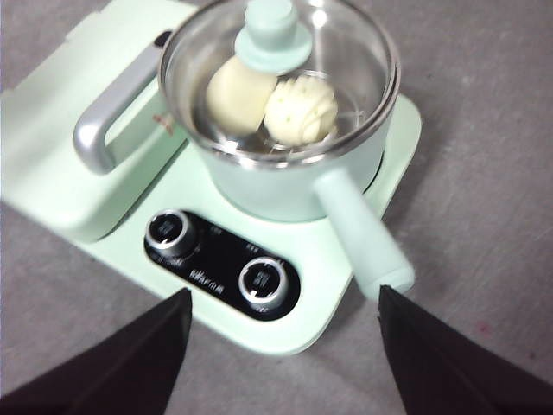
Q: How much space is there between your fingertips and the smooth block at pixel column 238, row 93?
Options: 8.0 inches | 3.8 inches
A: 8.0 inches
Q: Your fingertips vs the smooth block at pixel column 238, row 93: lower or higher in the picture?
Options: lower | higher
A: lower
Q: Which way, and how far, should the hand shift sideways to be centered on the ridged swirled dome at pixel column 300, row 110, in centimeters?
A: 1.2 centimeters right
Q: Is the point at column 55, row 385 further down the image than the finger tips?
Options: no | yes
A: yes
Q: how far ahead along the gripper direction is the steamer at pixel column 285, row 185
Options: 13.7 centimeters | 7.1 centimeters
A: 13.7 centimeters
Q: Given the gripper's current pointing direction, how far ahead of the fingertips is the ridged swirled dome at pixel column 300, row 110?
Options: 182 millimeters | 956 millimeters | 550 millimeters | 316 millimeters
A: 182 millimeters
